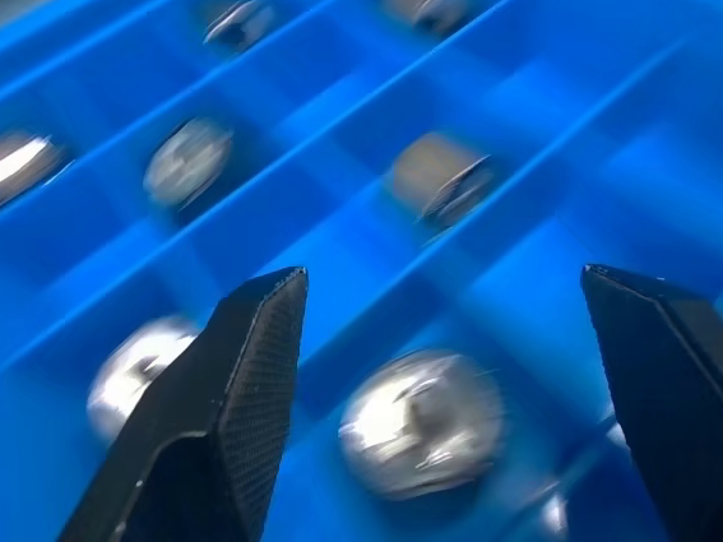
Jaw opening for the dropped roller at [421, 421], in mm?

40 millimeters

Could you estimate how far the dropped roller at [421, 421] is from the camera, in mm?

115 millimeters

